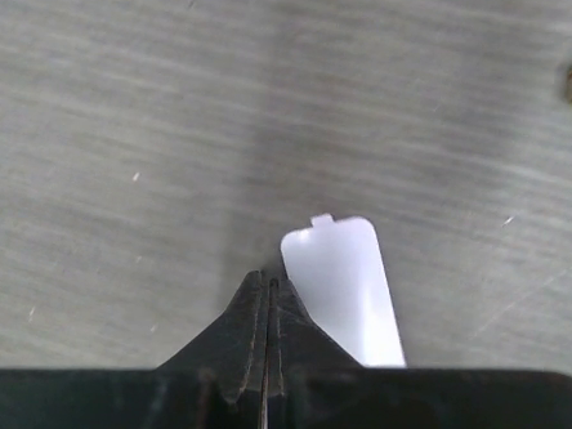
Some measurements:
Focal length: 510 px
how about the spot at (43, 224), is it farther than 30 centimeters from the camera No
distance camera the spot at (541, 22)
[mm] 125 millimeters
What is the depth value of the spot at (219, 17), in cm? 13.5 centimeters
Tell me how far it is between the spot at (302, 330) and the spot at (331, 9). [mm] 82 millimeters
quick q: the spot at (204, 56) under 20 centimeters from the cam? Yes
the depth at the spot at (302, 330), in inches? 3.9 inches
